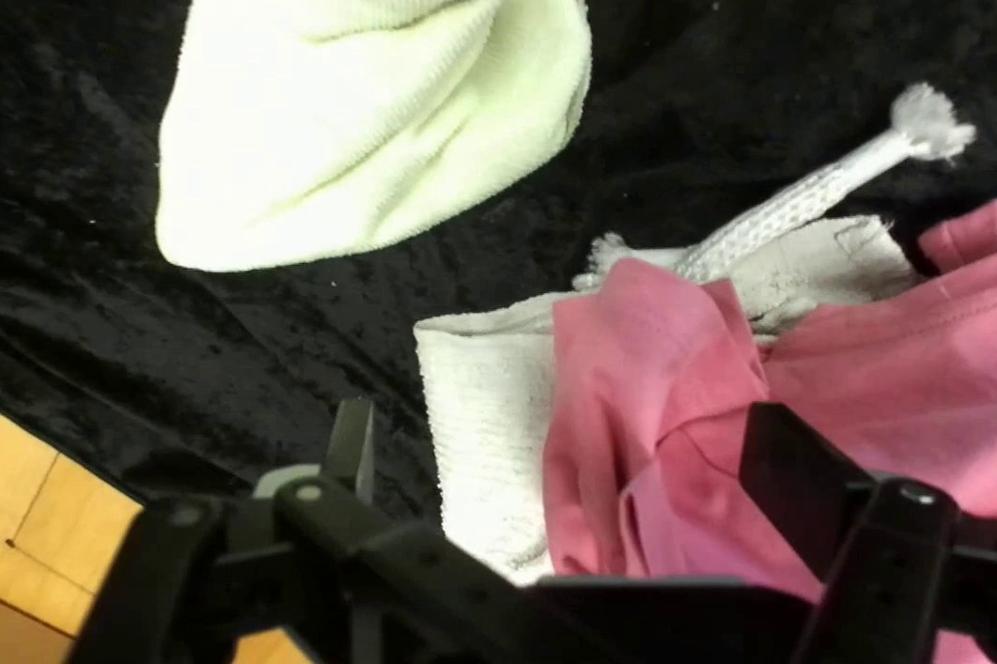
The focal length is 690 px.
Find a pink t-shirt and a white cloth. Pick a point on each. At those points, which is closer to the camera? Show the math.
Pink t-shirt: at (897, 371), depth ≈ 20.1 cm
White cloth: at (371, 101), depth ≈ 22.9 cm
Compare the depths: 20.1 < 22.9
Closer: pink t-shirt
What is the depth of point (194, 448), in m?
0.32
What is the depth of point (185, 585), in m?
0.09
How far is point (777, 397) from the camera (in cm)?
22.3
